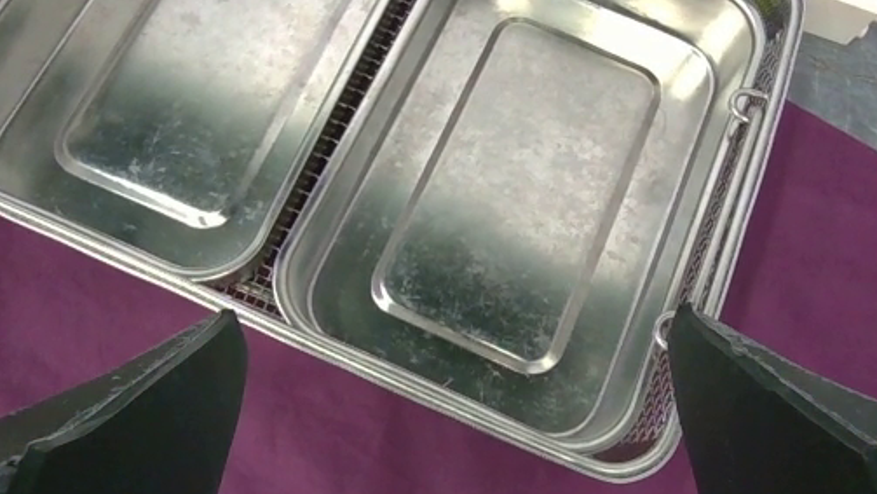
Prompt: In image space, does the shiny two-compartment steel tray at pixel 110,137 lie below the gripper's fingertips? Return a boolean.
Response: False.

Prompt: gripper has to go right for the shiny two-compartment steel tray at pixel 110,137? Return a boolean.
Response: false

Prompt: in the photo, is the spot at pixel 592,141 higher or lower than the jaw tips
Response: The spot at pixel 592,141 is higher in the photo.

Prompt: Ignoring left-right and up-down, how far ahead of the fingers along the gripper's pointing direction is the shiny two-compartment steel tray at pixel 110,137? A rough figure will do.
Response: 19 cm or so.

